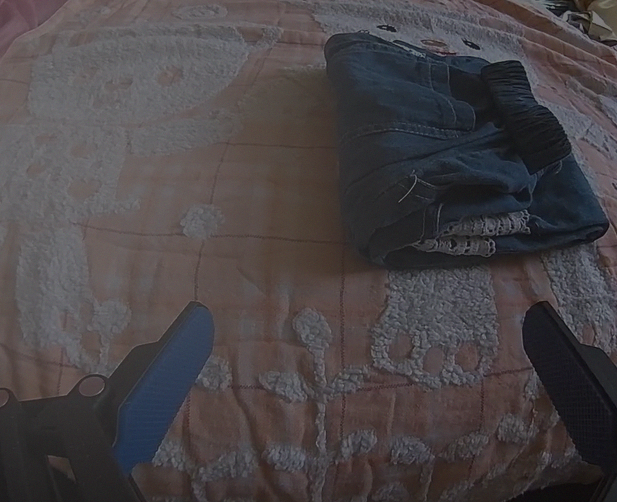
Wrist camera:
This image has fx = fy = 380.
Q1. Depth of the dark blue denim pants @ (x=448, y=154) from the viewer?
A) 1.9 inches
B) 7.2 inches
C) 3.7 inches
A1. B) 7.2 inches

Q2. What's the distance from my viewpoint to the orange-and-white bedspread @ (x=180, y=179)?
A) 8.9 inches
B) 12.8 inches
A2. A) 8.9 inches

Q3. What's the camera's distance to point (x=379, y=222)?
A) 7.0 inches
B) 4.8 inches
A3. A) 7.0 inches

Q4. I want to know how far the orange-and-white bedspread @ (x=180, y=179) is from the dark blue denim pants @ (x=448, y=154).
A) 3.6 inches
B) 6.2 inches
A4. B) 6.2 inches

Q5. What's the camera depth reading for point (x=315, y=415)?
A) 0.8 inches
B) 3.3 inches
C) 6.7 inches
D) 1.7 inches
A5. C) 6.7 inches

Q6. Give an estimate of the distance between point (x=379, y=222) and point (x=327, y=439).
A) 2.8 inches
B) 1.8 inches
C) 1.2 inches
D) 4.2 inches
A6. D) 4.2 inches

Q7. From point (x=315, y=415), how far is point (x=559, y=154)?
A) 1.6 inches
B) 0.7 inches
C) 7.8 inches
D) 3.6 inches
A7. C) 7.8 inches

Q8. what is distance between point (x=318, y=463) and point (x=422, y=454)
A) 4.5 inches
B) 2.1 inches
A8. B) 2.1 inches

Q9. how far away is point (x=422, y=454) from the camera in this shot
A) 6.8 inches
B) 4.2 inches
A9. A) 6.8 inches

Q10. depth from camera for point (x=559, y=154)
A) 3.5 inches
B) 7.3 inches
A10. B) 7.3 inches

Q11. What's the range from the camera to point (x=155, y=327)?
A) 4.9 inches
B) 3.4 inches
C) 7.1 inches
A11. C) 7.1 inches

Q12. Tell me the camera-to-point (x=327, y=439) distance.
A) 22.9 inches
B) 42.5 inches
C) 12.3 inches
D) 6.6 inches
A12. D) 6.6 inches

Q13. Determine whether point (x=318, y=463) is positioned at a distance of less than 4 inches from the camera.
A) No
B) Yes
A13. A) No

